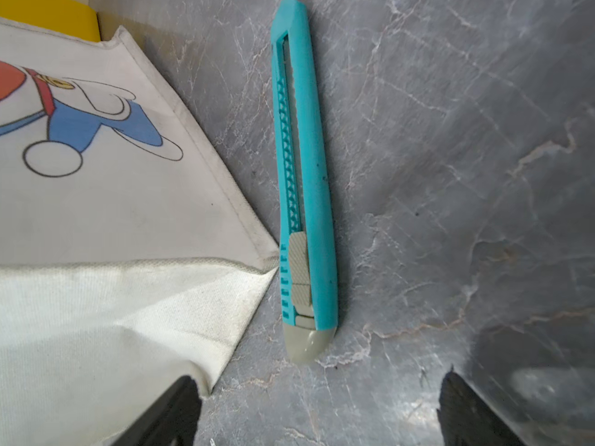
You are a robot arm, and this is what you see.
The gap from the gripper tips to the art knife seen at (302,183) is around 8 cm.
To line the gripper up with the pouch seen at (12,191), it needs to move 12 cm to the left.
Measured in the wrist cam image, the pouch seen at (12,191)'s vertical distance from the end effector's aim line is 4 cm up.
In camera coordinates, the pouch seen at (12,191) has a depth of 12 cm.
